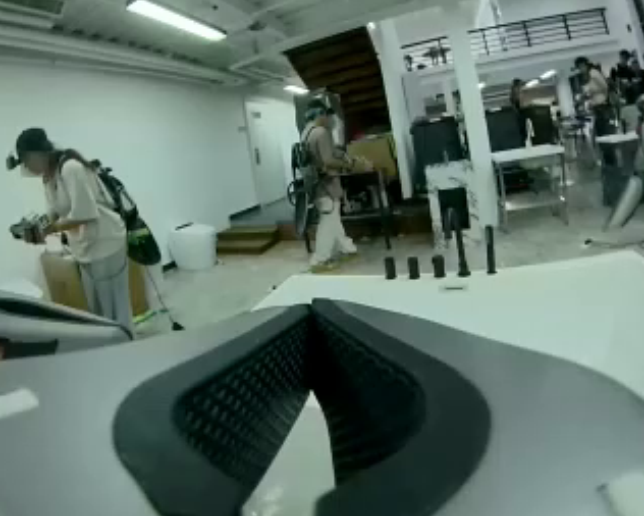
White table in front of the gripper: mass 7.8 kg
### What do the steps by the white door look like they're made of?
They look like they're made of wood.

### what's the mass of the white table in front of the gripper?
The white table's mass is 7.8 kg.

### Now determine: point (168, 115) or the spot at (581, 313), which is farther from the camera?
point (168, 115)

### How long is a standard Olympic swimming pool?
50 metres

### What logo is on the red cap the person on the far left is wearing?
The cap on the person at far left is black or very dark, not red, and no logo can be made out.

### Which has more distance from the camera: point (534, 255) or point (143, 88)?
point (143, 88)

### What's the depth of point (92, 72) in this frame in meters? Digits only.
2.56

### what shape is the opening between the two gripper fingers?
roughly a narrow triangle

